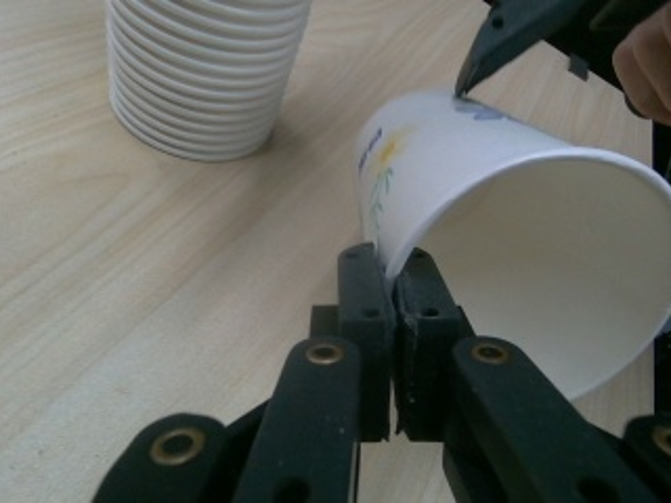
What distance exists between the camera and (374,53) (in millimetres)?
308

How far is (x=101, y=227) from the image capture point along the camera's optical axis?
0.16m

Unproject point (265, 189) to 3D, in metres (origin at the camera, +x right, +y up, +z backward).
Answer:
(-0.031, 0.027, -0.199)

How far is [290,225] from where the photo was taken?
0.19 m

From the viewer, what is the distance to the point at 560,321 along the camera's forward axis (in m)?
0.10

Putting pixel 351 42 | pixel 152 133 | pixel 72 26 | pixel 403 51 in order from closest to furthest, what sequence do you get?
pixel 152 133 → pixel 72 26 → pixel 351 42 → pixel 403 51

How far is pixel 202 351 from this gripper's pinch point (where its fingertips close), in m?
0.07

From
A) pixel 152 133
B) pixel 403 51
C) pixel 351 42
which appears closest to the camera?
pixel 152 133

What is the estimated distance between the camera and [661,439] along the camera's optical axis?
53 mm

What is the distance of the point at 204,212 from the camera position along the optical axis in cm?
18.0

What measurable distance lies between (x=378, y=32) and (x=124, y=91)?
0.21 m

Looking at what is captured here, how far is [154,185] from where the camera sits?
7.04 inches

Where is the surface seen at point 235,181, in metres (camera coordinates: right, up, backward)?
(-0.043, 0.030, -0.196)

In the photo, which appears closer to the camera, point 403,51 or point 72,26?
point 72,26

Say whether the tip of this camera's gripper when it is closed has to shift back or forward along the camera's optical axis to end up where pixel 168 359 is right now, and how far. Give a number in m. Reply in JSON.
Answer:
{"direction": "forward", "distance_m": 0.029}

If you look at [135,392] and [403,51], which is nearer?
[135,392]

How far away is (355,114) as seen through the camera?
258mm

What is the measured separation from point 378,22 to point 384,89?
0.09 m

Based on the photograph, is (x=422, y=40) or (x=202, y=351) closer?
(x=202, y=351)

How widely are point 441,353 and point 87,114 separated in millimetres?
182

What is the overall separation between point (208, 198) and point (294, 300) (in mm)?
56

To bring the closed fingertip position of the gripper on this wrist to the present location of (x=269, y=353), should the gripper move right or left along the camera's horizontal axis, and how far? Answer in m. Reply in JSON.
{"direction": "left", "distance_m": 0.033}

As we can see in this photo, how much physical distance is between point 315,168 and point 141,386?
125mm

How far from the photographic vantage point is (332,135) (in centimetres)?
23.9

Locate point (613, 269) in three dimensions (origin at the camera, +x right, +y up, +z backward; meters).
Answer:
(0.060, -0.004, -0.097)

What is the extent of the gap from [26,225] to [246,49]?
9.6cm

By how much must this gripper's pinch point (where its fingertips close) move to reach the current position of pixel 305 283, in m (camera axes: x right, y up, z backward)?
(-0.022, -0.005, -0.064)
